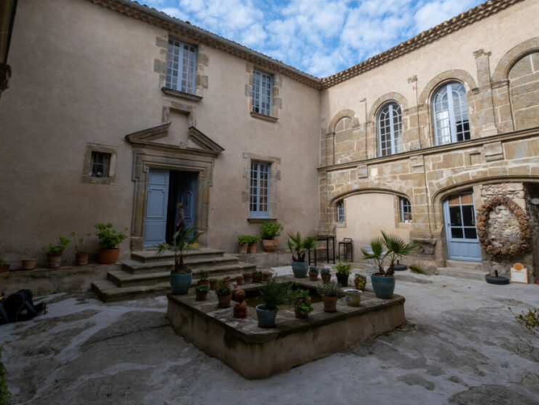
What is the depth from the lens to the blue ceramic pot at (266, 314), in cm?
334.8
